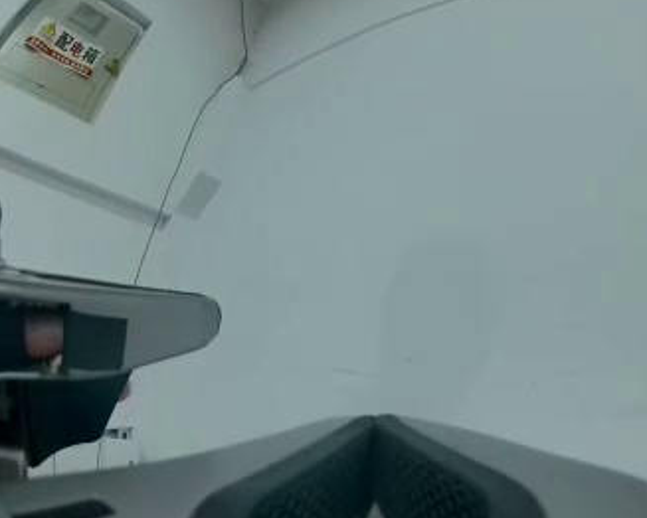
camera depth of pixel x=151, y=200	1.059 m
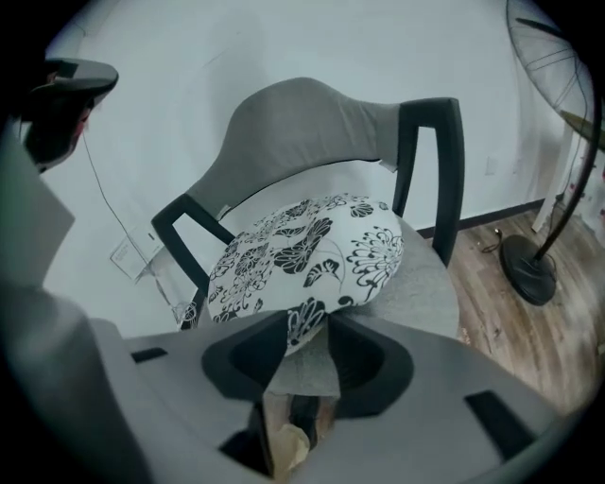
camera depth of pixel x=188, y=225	0.697 m
